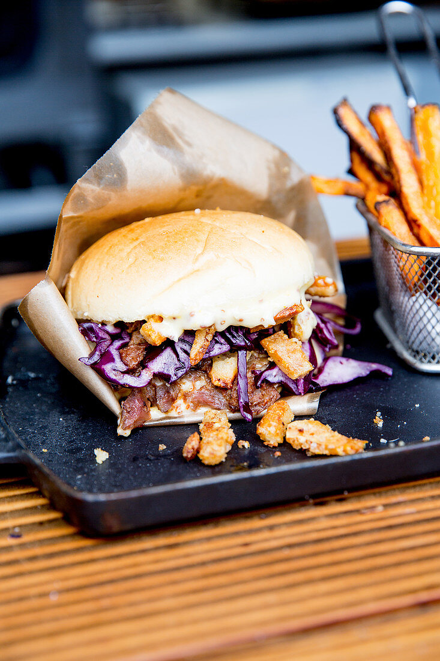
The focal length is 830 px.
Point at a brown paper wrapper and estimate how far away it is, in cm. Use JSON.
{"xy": [169, 184], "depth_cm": 40.4}
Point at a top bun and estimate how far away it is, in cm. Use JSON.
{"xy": [192, 272], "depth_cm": 35.5}
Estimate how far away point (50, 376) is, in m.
0.407
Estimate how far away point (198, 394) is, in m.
0.367
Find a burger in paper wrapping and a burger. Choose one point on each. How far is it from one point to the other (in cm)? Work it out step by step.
Burger in paper wrapping: pixel (189, 274), depth ≈ 35.5 cm
Burger: pixel (199, 314), depth ≈ 35.1 cm
Difference across the image ≈ 1.8 cm
Depth difference = 35.5 - 35.1 = 0.4 cm
Distance = sqrt(difference across the image^2 + depth difference^2) = sqrt(1.8^2 + 0.4^2) = 1.8 cm
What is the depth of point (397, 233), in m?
0.384
